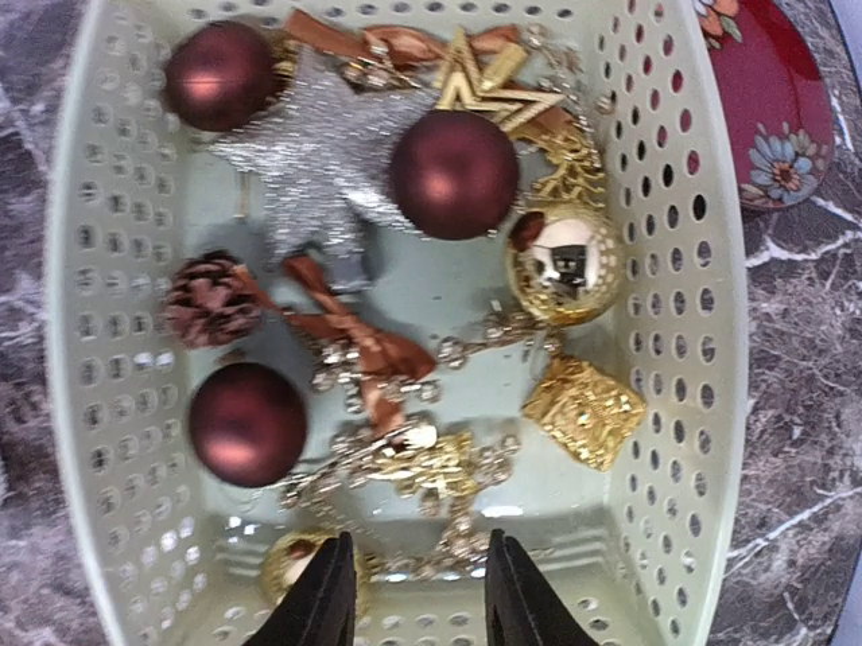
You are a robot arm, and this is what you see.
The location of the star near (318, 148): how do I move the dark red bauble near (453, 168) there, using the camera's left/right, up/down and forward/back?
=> left 2 in; up 1 in; forward 1 in
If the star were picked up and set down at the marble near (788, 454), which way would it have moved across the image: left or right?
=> right
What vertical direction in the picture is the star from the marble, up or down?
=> up
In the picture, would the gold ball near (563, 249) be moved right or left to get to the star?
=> left
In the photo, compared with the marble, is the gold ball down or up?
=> up
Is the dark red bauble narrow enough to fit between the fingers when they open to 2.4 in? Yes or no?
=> yes
